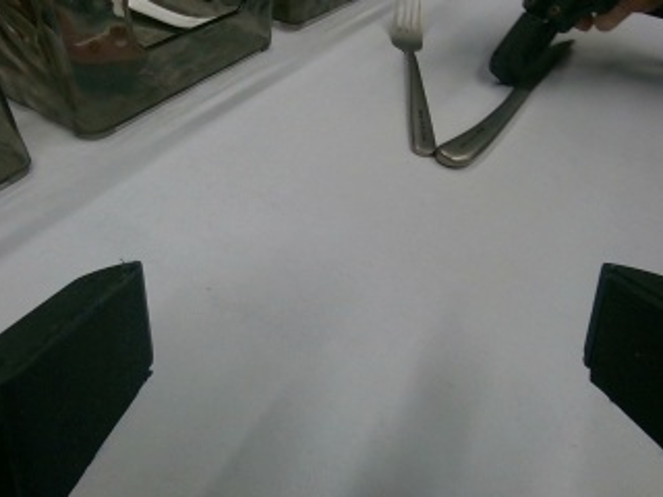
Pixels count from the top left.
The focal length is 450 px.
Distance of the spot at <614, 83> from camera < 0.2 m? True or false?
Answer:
False.
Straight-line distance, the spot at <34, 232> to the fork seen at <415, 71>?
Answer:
0.235 m.
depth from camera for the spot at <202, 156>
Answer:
0.211 m.
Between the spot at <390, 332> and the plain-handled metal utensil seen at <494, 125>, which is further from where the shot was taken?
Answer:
The plain-handled metal utensil seen at <494, 125>.
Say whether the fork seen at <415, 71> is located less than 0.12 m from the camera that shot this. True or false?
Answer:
False.
